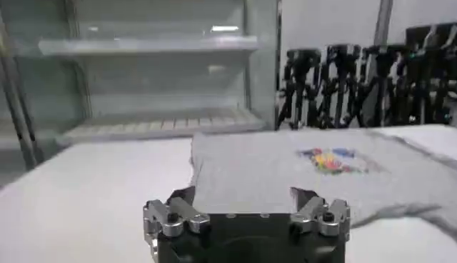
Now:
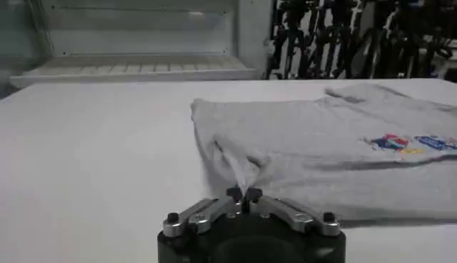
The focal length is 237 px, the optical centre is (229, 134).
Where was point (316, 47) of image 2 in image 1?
[324, 97]
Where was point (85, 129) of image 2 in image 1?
[110, 184]
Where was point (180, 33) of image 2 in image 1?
[198, 91]
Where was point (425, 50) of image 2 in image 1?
[435, 94]
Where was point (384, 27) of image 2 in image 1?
[389, 76]
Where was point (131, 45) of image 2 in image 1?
[156, 103]
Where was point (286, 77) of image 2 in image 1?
[297, 126]
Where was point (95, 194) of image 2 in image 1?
[114, 240]
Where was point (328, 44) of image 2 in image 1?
[336, 93]
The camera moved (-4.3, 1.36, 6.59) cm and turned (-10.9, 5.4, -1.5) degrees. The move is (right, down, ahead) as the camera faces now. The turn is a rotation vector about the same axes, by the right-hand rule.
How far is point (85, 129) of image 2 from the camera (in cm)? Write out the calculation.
Match in image 1: (110, 184)
Lens distortion: small
With the camera's turn undone = (110, 184) rotated by (10.9, -5.4, 1.5) degrees = (83, 136)
Disparity in y = 136 - 129 = 7 px, too small to triangulate
Depth by eye ≈ 38.4 cm
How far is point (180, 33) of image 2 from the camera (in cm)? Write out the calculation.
Match in image 1: (198, 91)
Lens distortion: small
With the camera's turn undone = (198, 91) rotated by (10.9, -5.4, 1.5) degrees = (174, 40)
Disparity in y = 40 - 33 = 7 px, too small to triangulate
Depth by eye ≈ 123.0 cm
